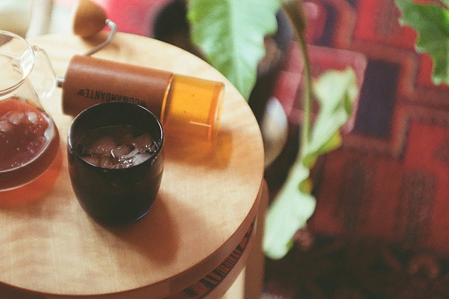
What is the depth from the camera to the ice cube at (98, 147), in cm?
71.6
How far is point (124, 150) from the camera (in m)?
0.708
